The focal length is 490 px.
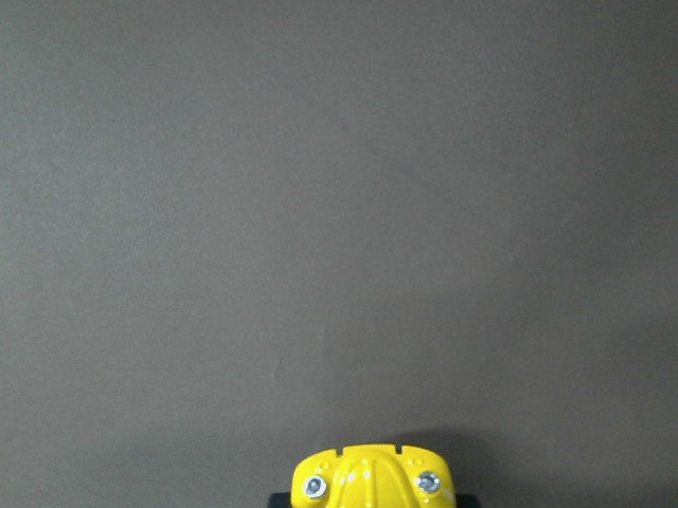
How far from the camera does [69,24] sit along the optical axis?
18.4 cm

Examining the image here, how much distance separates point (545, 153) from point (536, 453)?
0.11m

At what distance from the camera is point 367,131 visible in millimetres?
179

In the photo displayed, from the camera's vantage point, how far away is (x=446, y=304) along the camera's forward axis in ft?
0.58

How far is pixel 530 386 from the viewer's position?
17.6 cm

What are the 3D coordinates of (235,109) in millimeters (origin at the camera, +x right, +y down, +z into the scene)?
(-38, -54, 181)

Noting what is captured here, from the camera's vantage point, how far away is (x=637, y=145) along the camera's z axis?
0.17 m

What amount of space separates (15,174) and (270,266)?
0.10 meters

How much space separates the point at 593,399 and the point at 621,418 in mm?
12

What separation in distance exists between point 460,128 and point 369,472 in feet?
0.39

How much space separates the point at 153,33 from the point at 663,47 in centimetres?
18.5

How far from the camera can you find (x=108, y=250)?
18.3 cm

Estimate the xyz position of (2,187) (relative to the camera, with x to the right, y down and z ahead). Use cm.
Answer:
(-12.7, -2.6, 18.5)

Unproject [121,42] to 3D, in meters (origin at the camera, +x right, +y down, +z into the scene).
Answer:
(-0.081, -0.080, 0.183)

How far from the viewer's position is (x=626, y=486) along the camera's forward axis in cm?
17.5

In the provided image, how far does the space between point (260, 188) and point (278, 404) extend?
7.9cm

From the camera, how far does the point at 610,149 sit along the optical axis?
0.17 meters

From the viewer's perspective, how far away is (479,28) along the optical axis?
0.18 m
